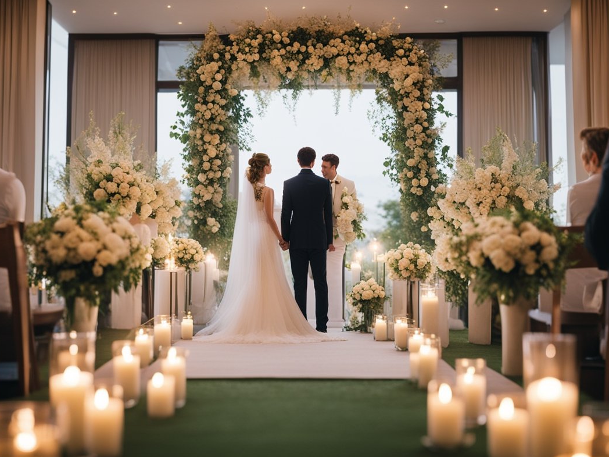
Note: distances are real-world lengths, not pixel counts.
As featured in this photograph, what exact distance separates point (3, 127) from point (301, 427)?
632 cm

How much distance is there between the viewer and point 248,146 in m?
8.78

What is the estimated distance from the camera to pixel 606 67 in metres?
7.67

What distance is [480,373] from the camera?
289 centimetres

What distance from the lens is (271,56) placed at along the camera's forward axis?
8.23 meters

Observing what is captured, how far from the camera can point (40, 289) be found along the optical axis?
5.00 meters

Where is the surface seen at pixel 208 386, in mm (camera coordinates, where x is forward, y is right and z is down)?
(3969, -560, 923)

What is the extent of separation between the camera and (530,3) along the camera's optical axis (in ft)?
27.0

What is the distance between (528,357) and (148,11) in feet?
24.3

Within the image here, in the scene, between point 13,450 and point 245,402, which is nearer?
point 13,450

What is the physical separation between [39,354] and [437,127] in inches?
238

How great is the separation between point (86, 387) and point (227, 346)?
11.1ft

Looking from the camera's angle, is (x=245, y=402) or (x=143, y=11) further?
(x=143, y=11)

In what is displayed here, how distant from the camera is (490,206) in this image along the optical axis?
6279mm

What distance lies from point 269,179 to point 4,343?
593 cm

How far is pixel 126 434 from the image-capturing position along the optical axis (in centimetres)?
284

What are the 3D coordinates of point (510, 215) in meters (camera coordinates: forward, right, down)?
(4.57, 1.38, -0.08)

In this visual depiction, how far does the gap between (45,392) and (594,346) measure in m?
3.17

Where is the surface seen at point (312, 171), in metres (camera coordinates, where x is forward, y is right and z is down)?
(7.01, 0.09, -0.59)

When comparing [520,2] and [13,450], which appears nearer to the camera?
[13,450]

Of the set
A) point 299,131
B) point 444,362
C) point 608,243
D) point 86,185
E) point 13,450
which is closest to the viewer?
point 13,450

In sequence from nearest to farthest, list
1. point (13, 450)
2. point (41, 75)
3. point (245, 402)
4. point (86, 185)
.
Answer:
point (13, 450)
point (245, 402)
point (86, 185)
point (41, 75)

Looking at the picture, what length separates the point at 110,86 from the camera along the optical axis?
955 cm
